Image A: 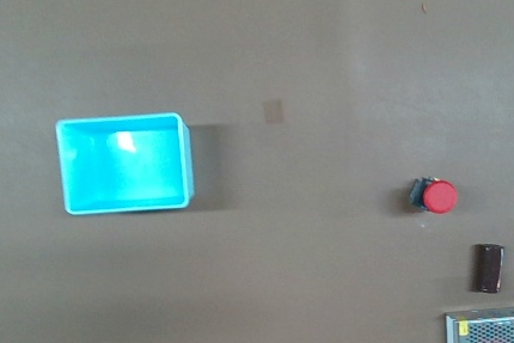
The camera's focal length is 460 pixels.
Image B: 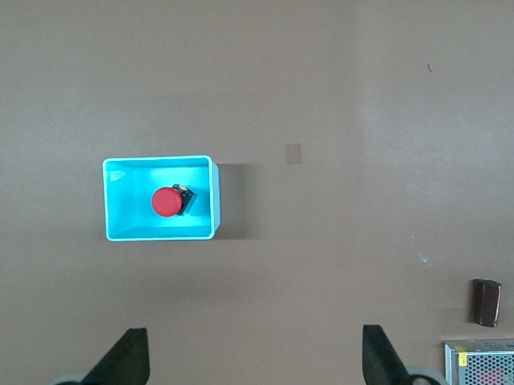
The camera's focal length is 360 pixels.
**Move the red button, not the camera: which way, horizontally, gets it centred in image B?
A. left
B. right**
B.

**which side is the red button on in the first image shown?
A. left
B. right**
B.

